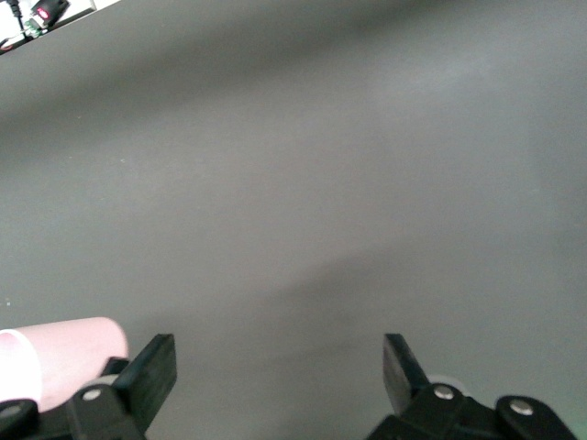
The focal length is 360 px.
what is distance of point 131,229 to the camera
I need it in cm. Maybe 64.9 cm.
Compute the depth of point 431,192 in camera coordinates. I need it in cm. 57.3 cm or so.
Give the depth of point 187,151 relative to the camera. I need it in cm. The camera is 61.1 cm from point 187,151.
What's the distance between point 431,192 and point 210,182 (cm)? My estimate is 37.1 cm.
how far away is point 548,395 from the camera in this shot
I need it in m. Estimated at 0.607 m.
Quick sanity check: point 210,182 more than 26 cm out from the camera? Yes
